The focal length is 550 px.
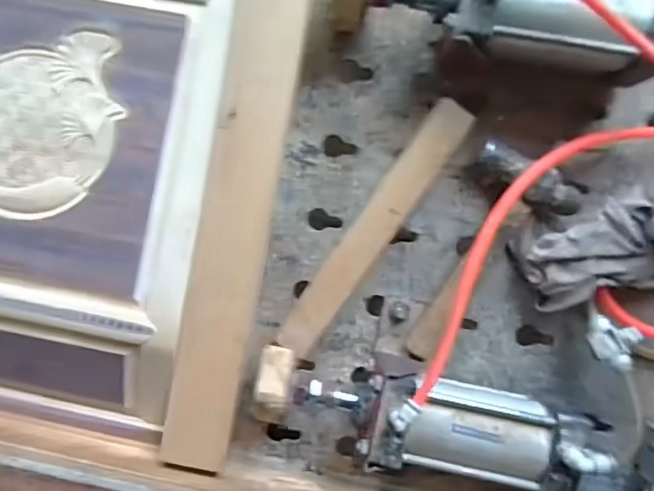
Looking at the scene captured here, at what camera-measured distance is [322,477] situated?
66.9cm

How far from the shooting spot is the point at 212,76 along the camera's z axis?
1.928ft

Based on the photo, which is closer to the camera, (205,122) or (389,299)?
(205,122)

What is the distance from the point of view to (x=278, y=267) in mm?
665

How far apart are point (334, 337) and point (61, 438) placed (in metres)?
0.342

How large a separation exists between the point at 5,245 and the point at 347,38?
1.470 feet

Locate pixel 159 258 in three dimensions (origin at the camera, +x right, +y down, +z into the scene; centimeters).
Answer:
(-18.3, 1.4, 58.1)

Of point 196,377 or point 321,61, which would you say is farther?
point 321,61

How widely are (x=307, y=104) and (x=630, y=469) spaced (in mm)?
561

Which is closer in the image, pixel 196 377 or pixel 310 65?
pixel 196 377

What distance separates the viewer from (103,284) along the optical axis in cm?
58.1

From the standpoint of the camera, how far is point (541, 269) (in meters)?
0.632

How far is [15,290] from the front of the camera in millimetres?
568

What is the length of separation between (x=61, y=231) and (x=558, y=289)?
54.4cm

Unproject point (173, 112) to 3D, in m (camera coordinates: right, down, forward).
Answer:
(-0.169, -0.145, 0.585)

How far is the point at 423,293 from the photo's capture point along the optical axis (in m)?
0.669

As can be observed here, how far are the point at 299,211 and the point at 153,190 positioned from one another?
0.173 meters

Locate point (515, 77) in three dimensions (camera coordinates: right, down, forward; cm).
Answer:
(20.6, -18.7, 65.1)

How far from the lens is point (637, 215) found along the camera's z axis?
625 mm

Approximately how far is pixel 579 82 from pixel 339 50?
0.869 feet

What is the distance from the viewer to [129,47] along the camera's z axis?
23.17 inches
